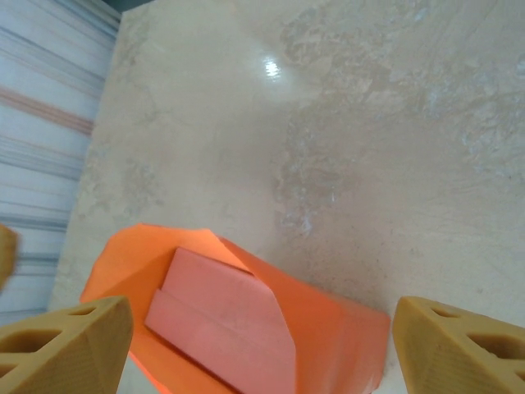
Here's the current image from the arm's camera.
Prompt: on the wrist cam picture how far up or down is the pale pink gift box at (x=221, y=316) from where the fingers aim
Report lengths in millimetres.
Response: 103 down

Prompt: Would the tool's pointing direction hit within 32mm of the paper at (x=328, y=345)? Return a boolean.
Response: false

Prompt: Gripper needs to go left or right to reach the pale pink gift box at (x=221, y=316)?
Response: left

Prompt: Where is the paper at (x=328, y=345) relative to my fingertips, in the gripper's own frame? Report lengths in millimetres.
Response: 33 right, 67 down, 42 forward

